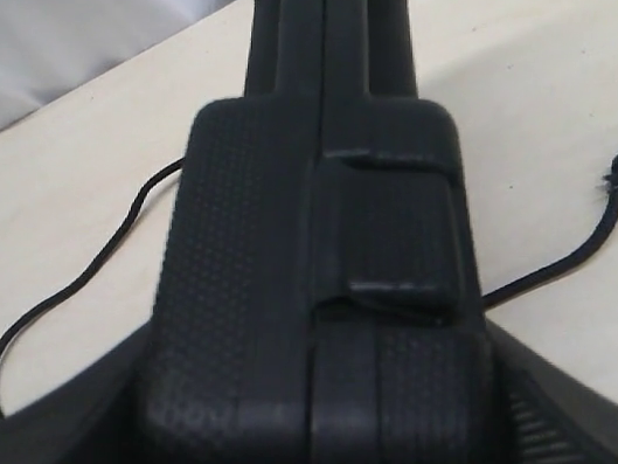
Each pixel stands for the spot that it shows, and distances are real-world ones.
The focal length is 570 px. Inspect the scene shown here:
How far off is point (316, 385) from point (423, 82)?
35.8 cm

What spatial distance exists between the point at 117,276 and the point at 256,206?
14.65 inches

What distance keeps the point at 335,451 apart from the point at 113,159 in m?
0.473

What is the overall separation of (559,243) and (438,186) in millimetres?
246

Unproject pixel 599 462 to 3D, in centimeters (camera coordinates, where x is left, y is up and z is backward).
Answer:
(-3.3, -2.6, -6.6)

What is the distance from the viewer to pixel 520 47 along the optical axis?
0.389 metres

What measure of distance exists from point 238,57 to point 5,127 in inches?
10.90

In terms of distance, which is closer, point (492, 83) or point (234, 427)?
point (234, 427)

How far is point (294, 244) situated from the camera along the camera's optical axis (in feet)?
0.316

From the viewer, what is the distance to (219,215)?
3.94 inches

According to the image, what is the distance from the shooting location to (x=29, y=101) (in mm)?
579

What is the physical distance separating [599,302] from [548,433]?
0.825 ft

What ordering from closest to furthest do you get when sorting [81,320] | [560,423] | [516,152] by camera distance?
[560,423]
[516,152]
[81,320]

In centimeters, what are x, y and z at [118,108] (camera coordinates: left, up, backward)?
(17.8, 11.6, -53.7)

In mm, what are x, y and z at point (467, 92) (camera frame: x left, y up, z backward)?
(-107, 94, -390)

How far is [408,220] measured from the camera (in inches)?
3.92

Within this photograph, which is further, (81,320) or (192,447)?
(81,320)

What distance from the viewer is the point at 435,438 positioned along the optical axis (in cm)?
8.1

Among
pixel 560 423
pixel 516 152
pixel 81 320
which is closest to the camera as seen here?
pixel 560 423

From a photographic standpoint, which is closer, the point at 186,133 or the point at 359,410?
the point at 359,410

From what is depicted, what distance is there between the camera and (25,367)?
44.0cm

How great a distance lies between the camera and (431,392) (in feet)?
0.276

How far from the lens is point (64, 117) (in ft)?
1.854
